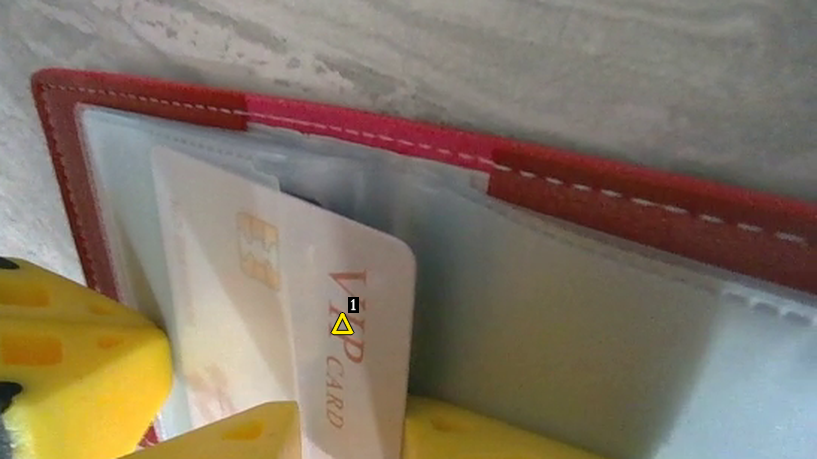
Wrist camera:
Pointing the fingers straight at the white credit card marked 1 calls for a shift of 0.0 inches left and 0.8 inches up.
